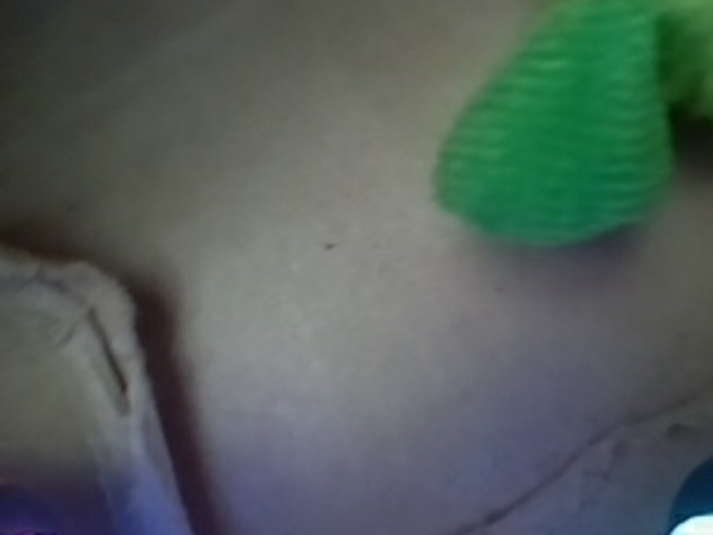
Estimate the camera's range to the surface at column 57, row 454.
approx. 82 millimeters

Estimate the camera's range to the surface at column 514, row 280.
approx. 78 millimeters

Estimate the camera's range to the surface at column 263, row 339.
approx. 82 millimeters

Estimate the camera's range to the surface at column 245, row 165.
approx. 83 millimeters

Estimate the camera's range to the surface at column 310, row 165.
approx. 82 millimeters

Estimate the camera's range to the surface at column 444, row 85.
approx. 79 millimeters

